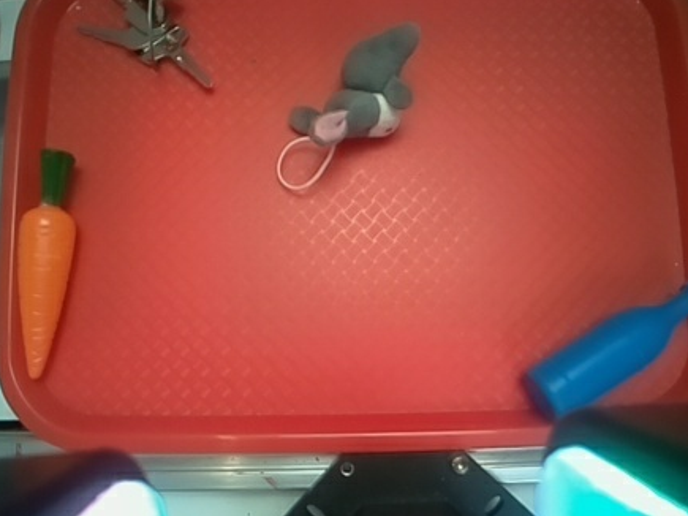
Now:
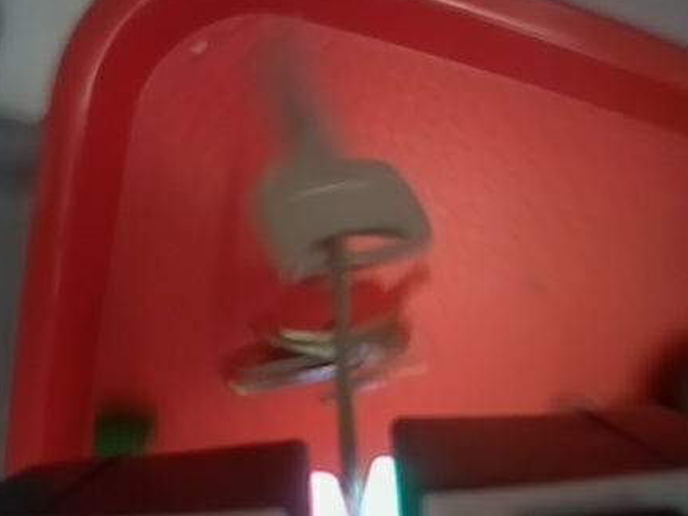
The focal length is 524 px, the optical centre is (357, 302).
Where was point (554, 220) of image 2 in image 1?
[267, 47]
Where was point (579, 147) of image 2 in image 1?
[270, 12]
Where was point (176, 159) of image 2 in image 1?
[78, 66]
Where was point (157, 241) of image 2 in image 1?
[73, 102]
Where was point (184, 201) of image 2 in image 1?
[84, 82]
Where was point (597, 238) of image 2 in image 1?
[294, 50]
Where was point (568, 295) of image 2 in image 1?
[286, 80]
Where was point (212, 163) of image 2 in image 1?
[94, 63]
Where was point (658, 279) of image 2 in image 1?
[336, 60]
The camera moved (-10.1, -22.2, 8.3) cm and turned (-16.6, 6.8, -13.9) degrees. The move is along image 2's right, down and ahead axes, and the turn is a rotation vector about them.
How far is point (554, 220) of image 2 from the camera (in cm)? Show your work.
Match in image 1: (267, 47)
Lens distortion: small
Without the rotation = (267, 47) rotated by (16.6, -6.8, 13.9) degrees = (276, -216)
Parallax in y = -216 - 220 = -436 px
Pixels from centre = -216 - 302 = -518 px
Depth = (focal length × move down - pixels from centre × move ahead) / parallax = (524 × (-22.2) - (-518) × 8.3) / (-436) = (-11632.8 - (-4299.4)) / (-436) = -7333.4 / (-436) = 16.8 cm
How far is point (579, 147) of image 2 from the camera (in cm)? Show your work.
Match in image 1: (270, 12)
Lens distortion: small
Without the rotation = (270, 12) rotated by (16.6, -6.8, 13.9) degrees = (289, -268)
Parallax in y = -268 - 147 = -415 px
Pixels from centre = -268 - 302 = -570 px
Depth = (focal length × move down - pixels from centre × move ahead) / parallax = (524 × (-22.2) - (-570) × 8.3) / (-415) = (-11632.8 - (-4731)) / (-415) = -6901.8 / (-415) = 16.6 cm
